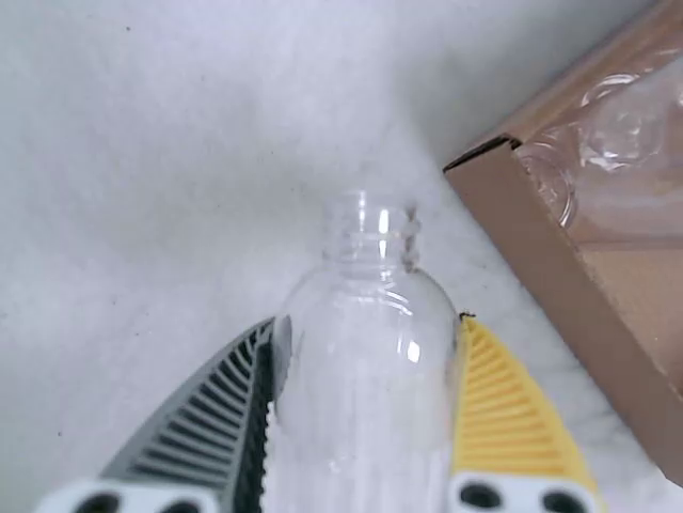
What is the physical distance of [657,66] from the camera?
0.577ft

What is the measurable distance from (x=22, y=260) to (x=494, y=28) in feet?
0.607

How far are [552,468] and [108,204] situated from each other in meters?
0.149

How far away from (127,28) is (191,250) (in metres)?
0.078

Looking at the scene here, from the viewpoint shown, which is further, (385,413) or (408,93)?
(408,93)

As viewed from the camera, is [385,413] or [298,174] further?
[298,174]

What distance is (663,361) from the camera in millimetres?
183

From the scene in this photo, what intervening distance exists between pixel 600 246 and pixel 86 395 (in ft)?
0.614

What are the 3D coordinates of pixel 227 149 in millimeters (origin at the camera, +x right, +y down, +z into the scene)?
(-40, -38, 167)

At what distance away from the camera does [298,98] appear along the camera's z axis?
17.1 centimetres

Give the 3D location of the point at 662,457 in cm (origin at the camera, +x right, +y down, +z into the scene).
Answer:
(11.4, 7.1, 17.0)

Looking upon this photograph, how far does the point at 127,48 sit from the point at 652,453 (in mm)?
235

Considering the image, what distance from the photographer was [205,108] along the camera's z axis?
167mm

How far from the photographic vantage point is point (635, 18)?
0.188 metres

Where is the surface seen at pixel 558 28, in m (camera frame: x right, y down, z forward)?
(0.083, -0.088, 0.185)

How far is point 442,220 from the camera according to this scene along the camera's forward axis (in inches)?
6.94

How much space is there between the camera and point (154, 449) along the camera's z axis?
3.28 inches

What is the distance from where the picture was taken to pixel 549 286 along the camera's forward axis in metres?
0.155

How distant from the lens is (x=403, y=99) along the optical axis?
17.6cm

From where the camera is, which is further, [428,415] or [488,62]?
[488,62]

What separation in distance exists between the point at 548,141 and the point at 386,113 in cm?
6.3
